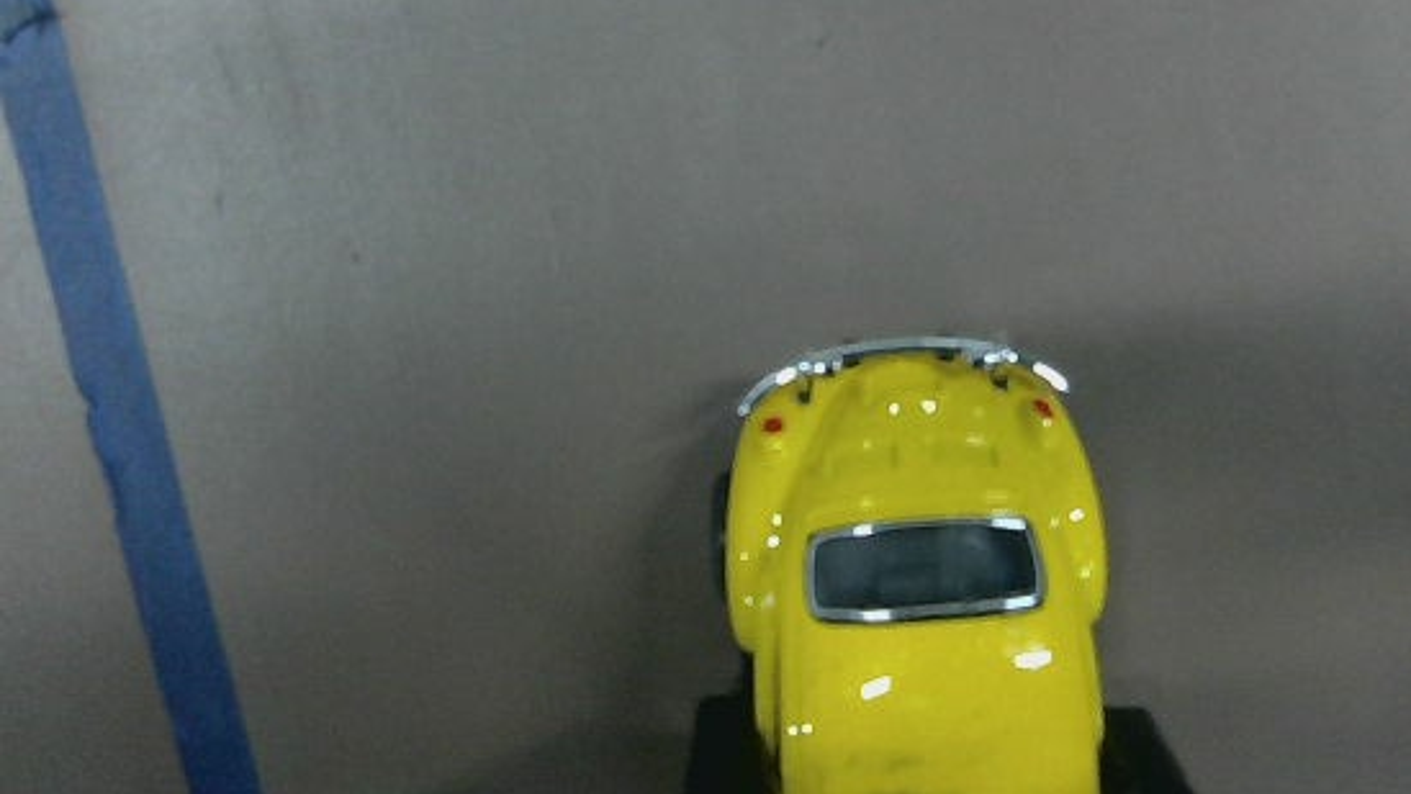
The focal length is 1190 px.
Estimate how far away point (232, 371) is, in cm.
16.3
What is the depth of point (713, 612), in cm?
16.7
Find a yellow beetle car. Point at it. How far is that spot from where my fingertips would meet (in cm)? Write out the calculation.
Where the fingertips would meet: at (921, 775), depth ≈ 16.0 cm
Yellow beetle car: at (916, 556), depth ≈ 13.4 cm
Forward = object depth − fingertip depth = 13.4 − 16.0 = -2.6 cm
Right of the fingertips ≈ -0.3 cm
Down from the fingertips ≈ -3.4 cm
Total distance = √(forward² + right² + down²) = √((-2.6)² + (-0.3)² + (-3.4)²) = 4.3 cm
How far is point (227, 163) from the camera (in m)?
0.159
